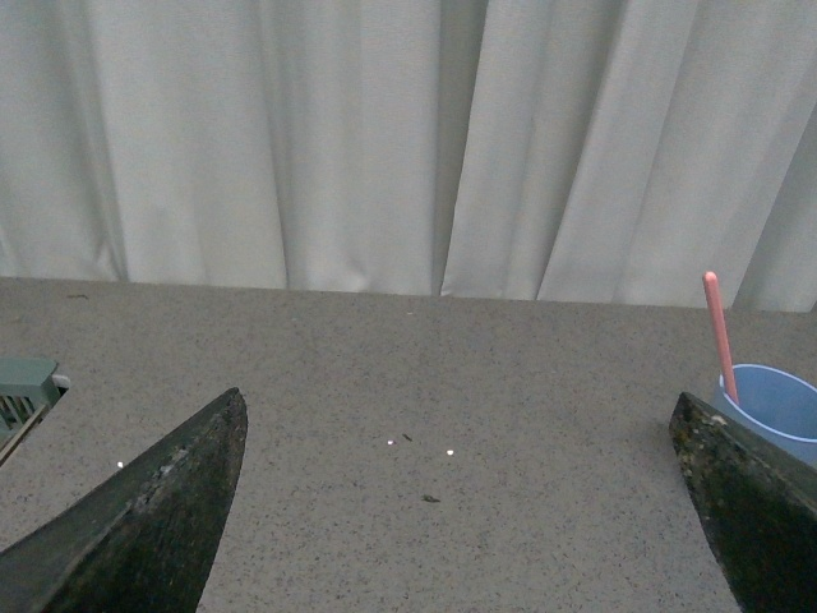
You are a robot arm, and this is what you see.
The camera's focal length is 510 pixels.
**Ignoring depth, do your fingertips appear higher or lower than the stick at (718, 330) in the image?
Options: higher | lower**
lower

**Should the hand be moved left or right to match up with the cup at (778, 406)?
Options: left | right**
right

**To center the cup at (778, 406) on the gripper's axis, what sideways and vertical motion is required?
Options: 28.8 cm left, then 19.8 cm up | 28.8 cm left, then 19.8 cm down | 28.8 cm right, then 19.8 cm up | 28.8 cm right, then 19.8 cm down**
28.8 cm right, then 19.8 cm down

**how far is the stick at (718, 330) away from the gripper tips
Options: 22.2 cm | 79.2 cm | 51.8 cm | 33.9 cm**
33.9 cm

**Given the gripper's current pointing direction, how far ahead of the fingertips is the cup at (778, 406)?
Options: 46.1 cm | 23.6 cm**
23.6 cm

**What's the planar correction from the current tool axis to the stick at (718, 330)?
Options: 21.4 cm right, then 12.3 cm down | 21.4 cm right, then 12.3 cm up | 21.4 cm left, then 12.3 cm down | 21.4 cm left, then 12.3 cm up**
21.4 cm right, then 12.3 cm down

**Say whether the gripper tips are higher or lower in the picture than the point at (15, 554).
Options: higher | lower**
higher

